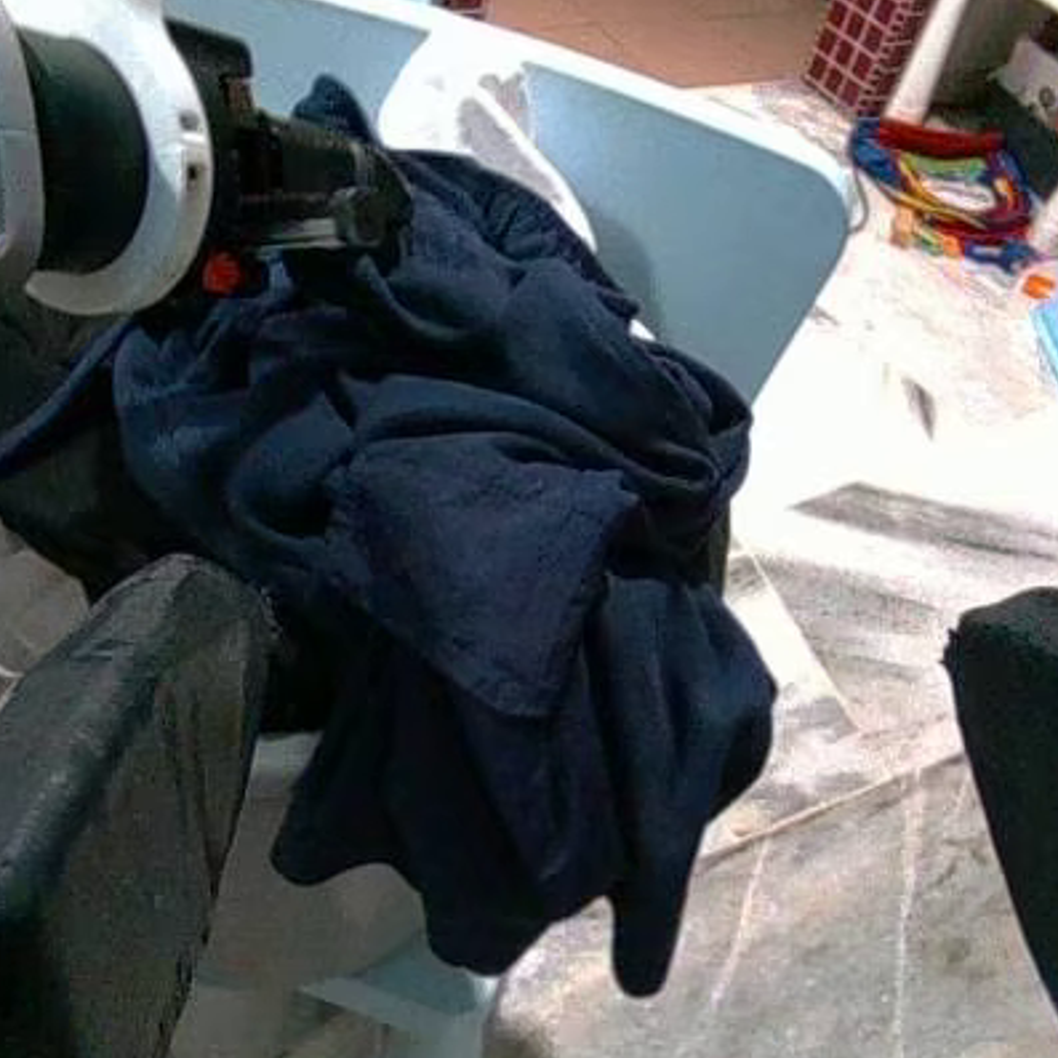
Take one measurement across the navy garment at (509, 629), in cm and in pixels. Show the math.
Actual size ≈ 22.3 cm
Edges: (374, 263), (643, 993)
Size in pixels = sqrt((643 - 374)^2 + (993 - 263)^2) = 778 px
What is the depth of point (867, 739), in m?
1.089
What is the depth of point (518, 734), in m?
0.262
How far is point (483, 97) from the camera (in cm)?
43.7
